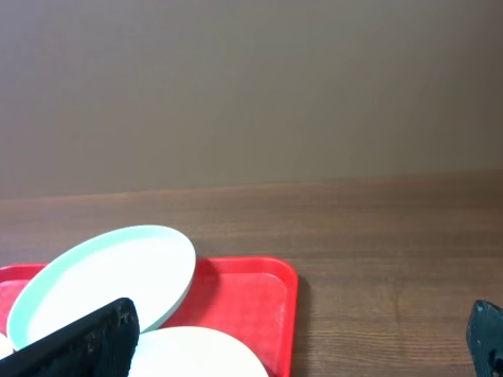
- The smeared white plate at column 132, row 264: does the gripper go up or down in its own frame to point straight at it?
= down
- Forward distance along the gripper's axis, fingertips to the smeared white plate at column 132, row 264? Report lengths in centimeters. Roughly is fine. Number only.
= 27
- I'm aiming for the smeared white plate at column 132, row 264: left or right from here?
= left
